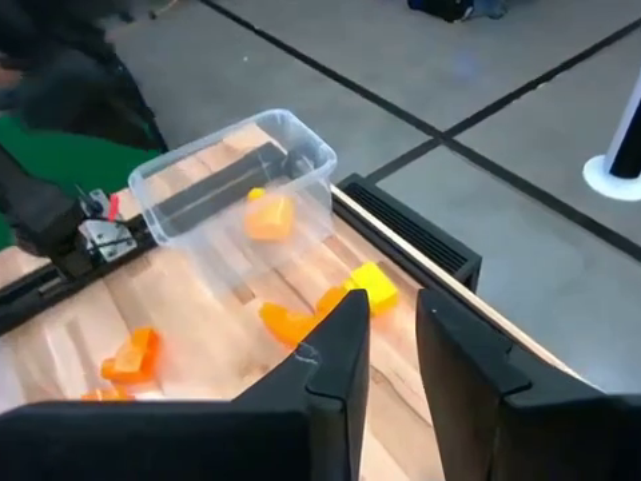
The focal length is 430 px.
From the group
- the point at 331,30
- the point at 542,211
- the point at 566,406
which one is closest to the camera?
the point at 566,406

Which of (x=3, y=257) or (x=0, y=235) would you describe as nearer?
(x=3, y=257)

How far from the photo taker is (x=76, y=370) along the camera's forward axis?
1.992ft

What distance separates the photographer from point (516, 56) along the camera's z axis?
2600 mm

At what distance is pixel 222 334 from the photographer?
607mm

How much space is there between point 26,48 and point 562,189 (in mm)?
1950

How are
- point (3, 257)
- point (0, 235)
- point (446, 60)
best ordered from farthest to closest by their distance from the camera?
point (446, 60) → point (0, 235) → point (3, 257)

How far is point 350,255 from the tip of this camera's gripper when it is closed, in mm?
555

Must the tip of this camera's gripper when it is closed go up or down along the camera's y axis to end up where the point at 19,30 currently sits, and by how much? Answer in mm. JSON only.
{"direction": "up", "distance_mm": 177}

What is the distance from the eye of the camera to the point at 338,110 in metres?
2.485

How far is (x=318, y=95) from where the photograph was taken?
2.613m

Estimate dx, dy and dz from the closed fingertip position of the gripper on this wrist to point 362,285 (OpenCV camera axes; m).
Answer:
(0.037, 0.042, 0.477)

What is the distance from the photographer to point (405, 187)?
1979mm

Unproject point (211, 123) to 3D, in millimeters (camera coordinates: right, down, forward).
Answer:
(-620, -674, 2567)

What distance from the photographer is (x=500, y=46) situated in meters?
2.715

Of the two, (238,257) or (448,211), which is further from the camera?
(448,211)

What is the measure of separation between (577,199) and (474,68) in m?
1.208

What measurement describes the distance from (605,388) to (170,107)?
2.669 metres

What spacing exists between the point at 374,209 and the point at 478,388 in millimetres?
1127

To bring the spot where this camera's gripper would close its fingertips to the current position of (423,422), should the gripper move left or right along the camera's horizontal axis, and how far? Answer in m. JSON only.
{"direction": "right", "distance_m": 0.097}

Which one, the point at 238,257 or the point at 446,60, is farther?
the point at 446,60

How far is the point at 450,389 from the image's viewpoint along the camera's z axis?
0.079 m

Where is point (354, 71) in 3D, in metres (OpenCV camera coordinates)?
(0.221, -1.076, 2.753)

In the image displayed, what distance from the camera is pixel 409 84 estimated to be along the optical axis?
255.6cm

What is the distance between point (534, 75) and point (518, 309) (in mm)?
1647

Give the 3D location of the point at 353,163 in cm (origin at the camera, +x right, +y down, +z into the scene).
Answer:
(16.6, -38.0, 214.6)

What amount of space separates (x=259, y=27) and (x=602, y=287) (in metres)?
3.064
